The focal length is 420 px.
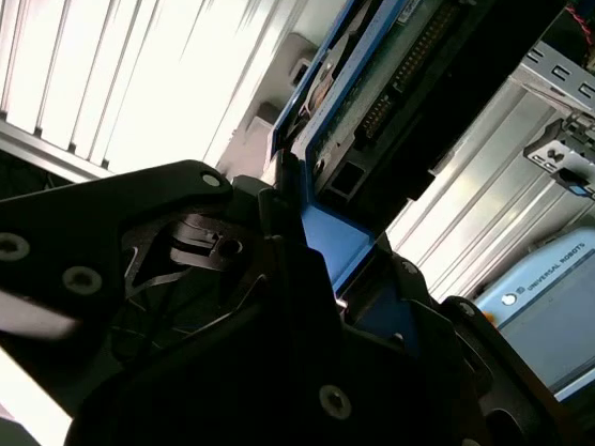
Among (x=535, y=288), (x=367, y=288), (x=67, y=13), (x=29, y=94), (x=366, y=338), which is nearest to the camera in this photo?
(x=366, y=338)

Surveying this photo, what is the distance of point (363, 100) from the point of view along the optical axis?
132mm

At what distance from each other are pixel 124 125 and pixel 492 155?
0.412 metres

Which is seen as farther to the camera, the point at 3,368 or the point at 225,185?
the point at 225,185

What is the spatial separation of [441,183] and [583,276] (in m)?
0.210

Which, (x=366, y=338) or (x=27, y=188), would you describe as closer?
(x=366, y=338)

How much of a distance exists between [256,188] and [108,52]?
387mm

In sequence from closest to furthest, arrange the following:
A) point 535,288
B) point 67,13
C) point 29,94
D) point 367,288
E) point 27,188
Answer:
point 367,288, point 67,13, point 29,94, point 535,288, point 27,188

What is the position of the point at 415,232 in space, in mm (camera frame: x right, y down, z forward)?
(146, 12, 527)

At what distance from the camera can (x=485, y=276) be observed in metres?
0.556

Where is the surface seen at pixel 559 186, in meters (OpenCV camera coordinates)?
(0.302, -0.042, 0.492)

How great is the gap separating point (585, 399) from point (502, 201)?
190.6 cm

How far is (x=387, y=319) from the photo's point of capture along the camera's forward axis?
111 mm

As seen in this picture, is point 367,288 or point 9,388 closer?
point 9,388

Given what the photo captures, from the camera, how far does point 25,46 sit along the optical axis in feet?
1.398

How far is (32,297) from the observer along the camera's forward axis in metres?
0.061

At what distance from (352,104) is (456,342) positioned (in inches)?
3.24

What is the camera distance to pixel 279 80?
432 millimetres

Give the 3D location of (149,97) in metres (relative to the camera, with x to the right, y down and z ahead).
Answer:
(-0.160, -0.135, 0.450)

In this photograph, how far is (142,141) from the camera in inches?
18.69

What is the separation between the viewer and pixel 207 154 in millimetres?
481

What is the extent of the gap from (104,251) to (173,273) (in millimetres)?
31

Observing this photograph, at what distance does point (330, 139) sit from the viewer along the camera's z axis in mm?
147
